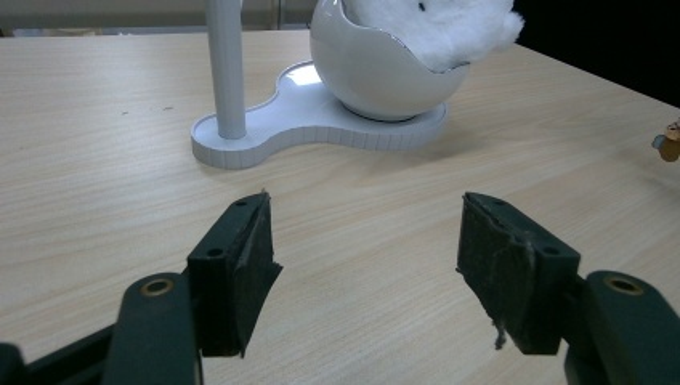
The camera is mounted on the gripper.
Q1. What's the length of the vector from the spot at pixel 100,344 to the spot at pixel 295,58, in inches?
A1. Around 17 in.

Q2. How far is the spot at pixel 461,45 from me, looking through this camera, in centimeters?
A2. The camera is 26 cm from the spot at pixel 461,45.

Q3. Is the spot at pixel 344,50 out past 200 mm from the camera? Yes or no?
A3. yes

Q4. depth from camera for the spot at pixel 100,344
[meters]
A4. Maybe 0.06 m.

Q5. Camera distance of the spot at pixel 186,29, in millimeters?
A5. The spot at pixel 186,29 sits about 1609 mm away.

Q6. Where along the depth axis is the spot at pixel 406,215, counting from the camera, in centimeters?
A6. Estimated at 23 cm.

